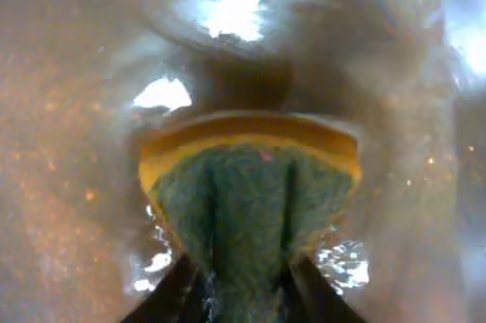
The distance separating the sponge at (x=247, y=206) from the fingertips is 2.5 centimetres.
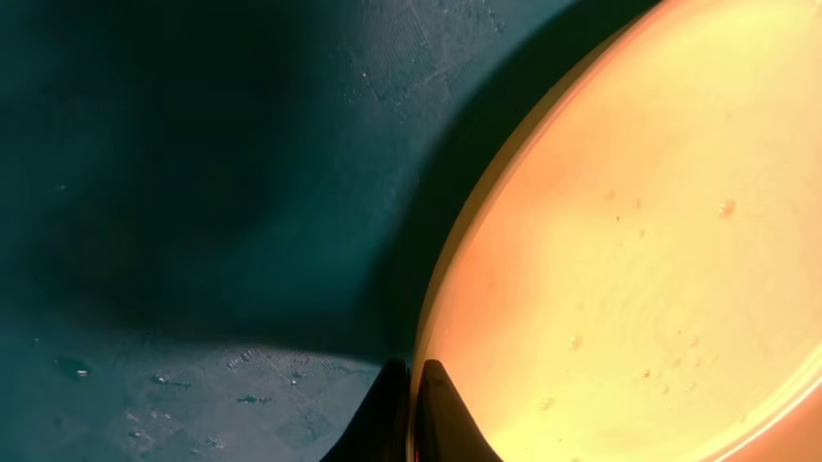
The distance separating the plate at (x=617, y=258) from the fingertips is 6.1 centimetres.
